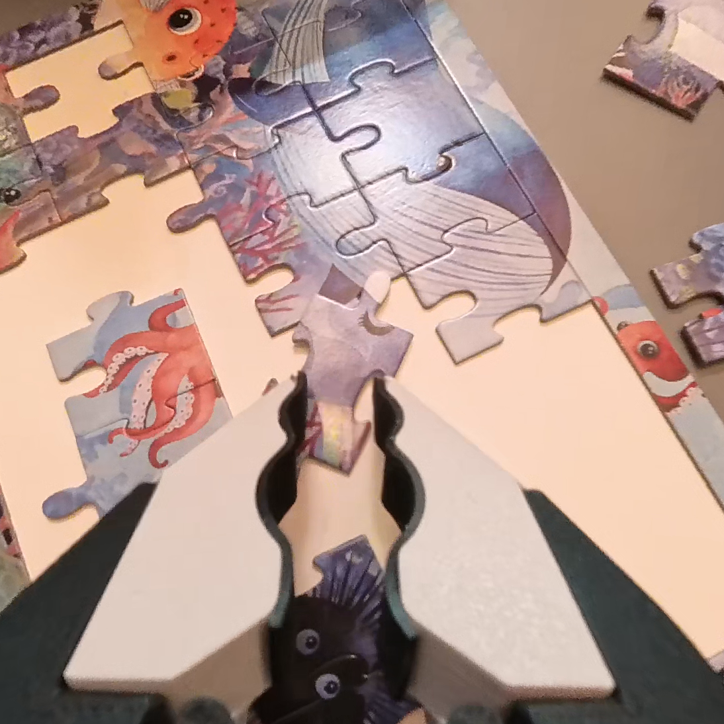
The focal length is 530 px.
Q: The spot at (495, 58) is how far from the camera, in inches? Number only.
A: 8.0
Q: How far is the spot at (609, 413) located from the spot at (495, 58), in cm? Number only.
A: 13.0
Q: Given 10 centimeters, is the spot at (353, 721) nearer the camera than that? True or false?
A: False
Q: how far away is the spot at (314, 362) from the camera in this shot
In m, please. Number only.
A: 0.166
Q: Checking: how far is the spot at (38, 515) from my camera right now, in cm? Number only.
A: 15.1
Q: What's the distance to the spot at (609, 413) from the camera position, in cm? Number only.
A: 16.0
